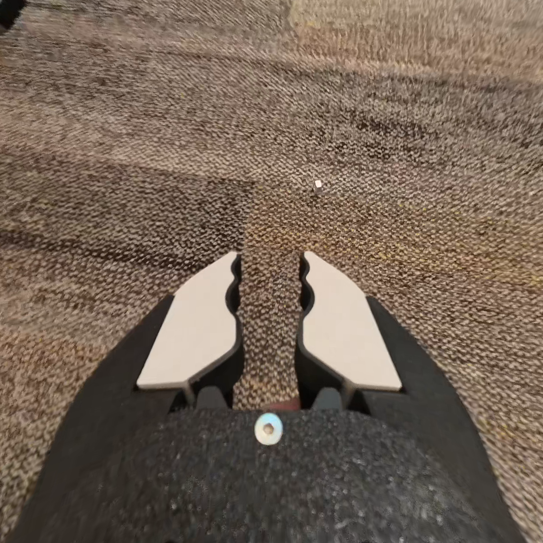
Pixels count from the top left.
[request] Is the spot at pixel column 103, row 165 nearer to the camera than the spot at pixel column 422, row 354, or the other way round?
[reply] The spot at pixel column 422, row 354.
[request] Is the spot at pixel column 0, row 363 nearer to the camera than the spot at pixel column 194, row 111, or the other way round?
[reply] The spot at pixel column 0, row 363.
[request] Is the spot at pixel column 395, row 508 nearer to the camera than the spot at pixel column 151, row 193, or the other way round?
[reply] The spot at pixel column 395, row 508.
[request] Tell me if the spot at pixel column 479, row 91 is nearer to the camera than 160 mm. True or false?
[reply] False.
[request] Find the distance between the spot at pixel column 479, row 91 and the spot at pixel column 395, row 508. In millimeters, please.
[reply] Roughly 545 mm.
